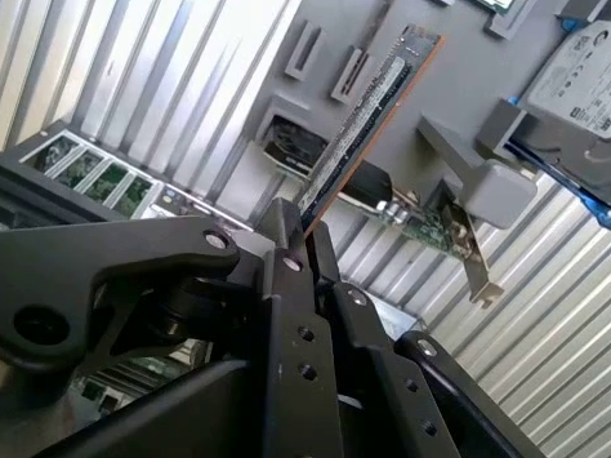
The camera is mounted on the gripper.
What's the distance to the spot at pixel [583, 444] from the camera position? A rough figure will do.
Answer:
Approximately 0.55 metres.
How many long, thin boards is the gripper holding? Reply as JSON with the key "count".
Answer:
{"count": 1}
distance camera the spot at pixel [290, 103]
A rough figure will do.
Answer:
Approximately 0.37 metres.
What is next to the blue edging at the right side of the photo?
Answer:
A silver hard drive
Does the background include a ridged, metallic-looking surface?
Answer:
Yes, there is a ridged, silvery surface in the background.
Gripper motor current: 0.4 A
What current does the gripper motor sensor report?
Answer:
0.4 A
